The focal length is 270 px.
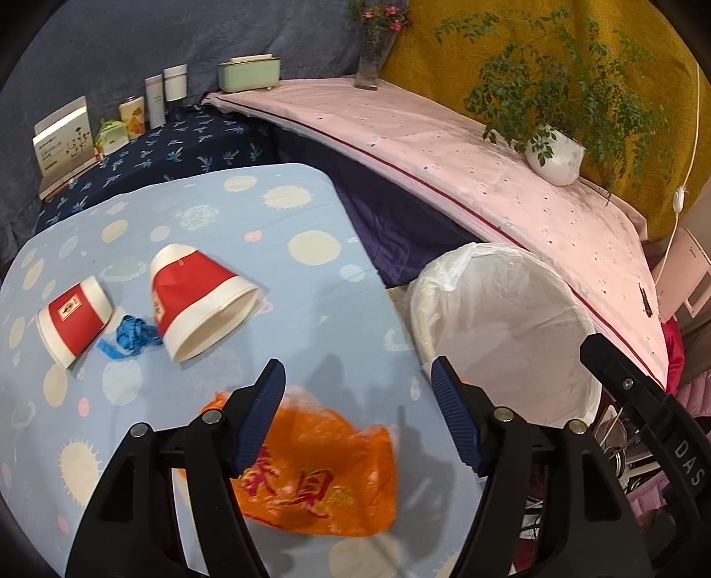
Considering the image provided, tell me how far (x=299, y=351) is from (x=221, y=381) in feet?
0.217

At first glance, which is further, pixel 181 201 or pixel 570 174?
pixel 570 174

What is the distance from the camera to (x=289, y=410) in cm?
15.4

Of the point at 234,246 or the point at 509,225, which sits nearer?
the point at 234,246

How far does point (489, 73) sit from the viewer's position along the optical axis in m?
0.471

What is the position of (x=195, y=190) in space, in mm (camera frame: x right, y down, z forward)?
(-231, -141, 326)

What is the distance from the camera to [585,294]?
0.269 m

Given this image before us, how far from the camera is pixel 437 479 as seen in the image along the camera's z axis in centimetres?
15.6

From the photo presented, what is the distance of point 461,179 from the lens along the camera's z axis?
0.369 m

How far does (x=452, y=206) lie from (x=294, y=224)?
217mm

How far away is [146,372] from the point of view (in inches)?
6.63

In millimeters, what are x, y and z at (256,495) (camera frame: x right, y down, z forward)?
(-58, 120, 117)

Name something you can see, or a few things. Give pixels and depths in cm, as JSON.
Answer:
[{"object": "counter", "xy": [311, 213], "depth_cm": 31.9}, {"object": "blue ribbon", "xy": [131, 335], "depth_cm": 16.5}, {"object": "orange plastic bag", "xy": [329, 471], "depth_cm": 13.0}]

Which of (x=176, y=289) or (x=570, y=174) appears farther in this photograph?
(x=570, y=174)

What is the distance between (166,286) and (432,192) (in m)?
0.349

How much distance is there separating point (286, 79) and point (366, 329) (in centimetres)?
109.0

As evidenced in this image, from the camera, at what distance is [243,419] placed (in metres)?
0.073

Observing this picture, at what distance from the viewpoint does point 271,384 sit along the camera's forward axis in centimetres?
9.8
